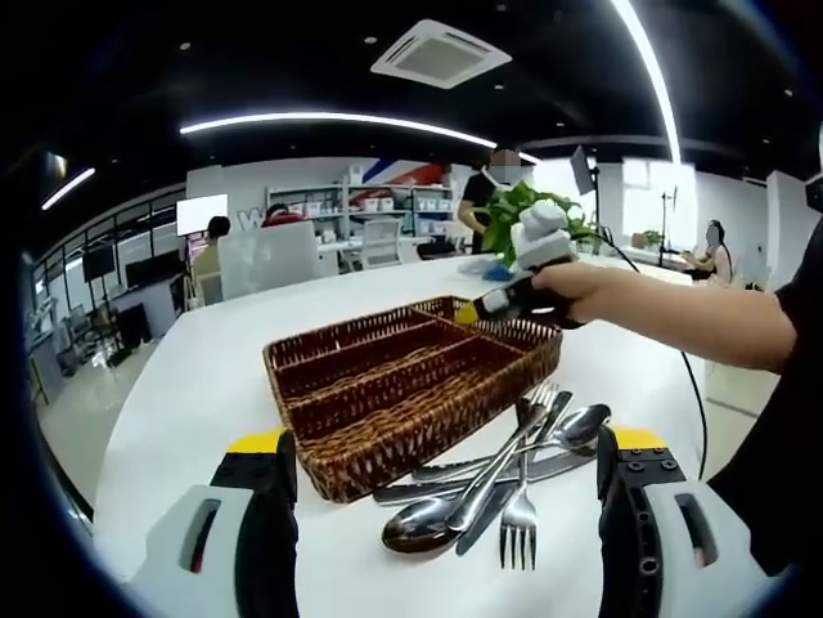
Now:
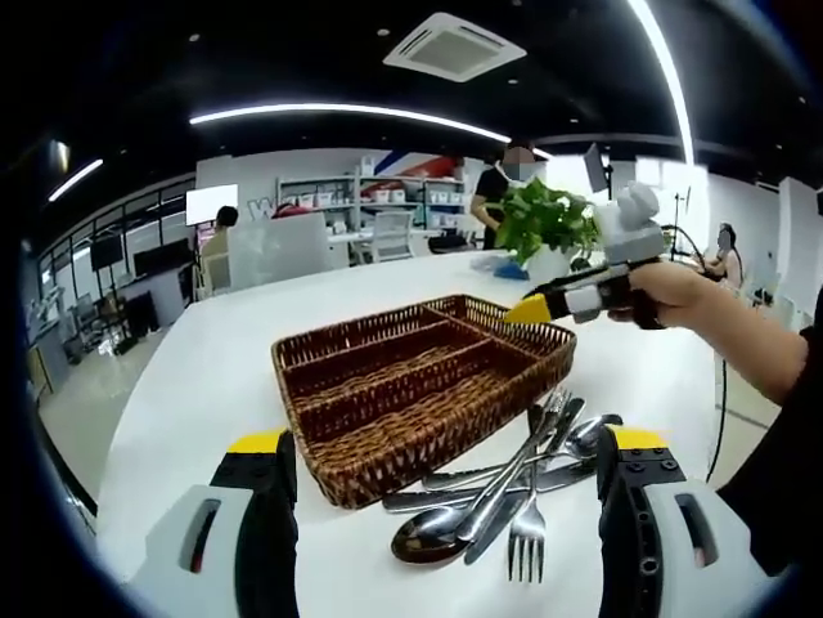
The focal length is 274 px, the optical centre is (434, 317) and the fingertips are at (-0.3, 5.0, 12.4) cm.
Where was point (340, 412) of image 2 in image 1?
[330, 409]
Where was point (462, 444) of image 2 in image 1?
[450, 438]
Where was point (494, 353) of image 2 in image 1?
[481, 350]
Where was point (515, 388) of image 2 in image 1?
[501, 381]
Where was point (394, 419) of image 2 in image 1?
[384, 415]
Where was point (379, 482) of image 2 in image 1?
[370, 474]
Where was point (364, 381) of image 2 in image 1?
[354, 380]
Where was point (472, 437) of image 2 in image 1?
[460, 430]
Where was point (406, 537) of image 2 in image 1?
[396, 527]
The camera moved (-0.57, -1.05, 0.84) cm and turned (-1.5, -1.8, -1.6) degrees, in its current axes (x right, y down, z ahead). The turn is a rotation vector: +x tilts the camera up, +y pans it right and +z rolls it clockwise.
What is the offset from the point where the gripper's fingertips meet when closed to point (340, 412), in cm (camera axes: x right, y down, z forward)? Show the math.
Same point in image 1: (330, 409)
Lens distortion: small
Without the rotation = (330, 409) rotated by (1.5, 1.8, 1.6) degrees = (338, 397)
Disparity in y = 397 - 412 = -15 px
Pixels from centre = 397 - 317 = 80 px
Depth = (focal length × move down - pixels from centre × move ahead) / disparity = (274 × (-1.05) - 80 × 0.84) / (-15) = (-287.7 - 67.2) / (-15) = -354.9 / (-15) = 23.7 cm
Right of the camera ≈ -9.0 cm
Down from the camera ≈ 9.0 cm
Offset = (right, down, depth) - fingertips = (-9.0, 9.0, 23.7) - (-0.3, 5.0, 12.4) = (-8.7, 4.0, 11.3) cm
Would the fingertips close on that exact spot? no
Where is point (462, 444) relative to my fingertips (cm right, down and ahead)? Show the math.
Same point in image 1: (450, 438)
Lens distortion: too large to triangulate
Depth by eye ≈ 22.5 cm
Right of the camera ≈ 2.4 cm
Down from the camera ≈ 11.3 cm
Offset = (right, down, depth) - fingertips = (2.4, 11.3, 22.5) - (-0.3, 5.0, 12.4) = (2.7, 6.3, 10.1) cm
Would the fingertips close on that exact spot? no
